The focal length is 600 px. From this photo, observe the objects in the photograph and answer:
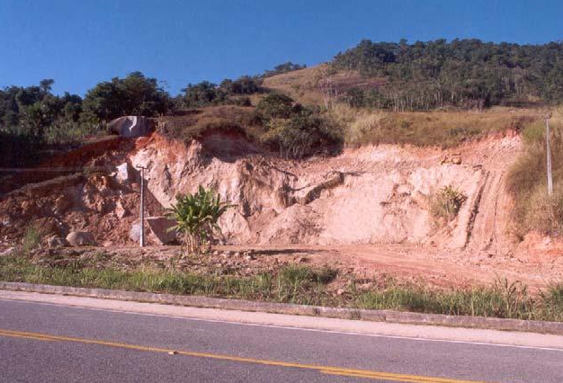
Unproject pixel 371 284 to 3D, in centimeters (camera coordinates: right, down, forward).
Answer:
(258, 266, 1709)

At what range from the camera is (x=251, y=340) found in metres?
9.09

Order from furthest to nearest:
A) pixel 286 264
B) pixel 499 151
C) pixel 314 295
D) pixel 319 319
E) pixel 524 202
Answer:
pixel 499 151 → pixel 524 202 → pixel 286 264 → pixel 314 295 → pixel 319 319

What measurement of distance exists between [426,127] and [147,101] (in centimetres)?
2002

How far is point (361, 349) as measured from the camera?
853cm

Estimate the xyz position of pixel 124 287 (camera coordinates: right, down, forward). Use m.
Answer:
(-3.88, 2.37, 14.88)

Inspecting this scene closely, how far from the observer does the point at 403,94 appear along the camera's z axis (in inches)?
2111

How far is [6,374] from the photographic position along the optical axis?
6985 millimetres

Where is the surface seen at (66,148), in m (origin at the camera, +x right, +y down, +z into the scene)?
(-12.60, -2.50, 35.31)

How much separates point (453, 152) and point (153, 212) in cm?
1653

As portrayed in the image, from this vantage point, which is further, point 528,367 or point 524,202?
point 524,202

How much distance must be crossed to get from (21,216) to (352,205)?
16825mm

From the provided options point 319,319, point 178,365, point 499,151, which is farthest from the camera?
point 499,151

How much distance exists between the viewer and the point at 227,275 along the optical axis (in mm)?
18143

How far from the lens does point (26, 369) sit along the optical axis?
7209mm

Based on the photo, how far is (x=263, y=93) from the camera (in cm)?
6815

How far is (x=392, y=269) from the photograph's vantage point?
20417 millimetres

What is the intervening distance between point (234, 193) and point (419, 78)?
143 ft

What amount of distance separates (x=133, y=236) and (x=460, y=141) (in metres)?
17.8

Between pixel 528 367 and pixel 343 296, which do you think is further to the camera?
pixel 343 296

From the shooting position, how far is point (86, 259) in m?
21.4

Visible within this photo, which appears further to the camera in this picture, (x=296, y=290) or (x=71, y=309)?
(x=296, y=290)

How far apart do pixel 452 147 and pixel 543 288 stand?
15.7 metres
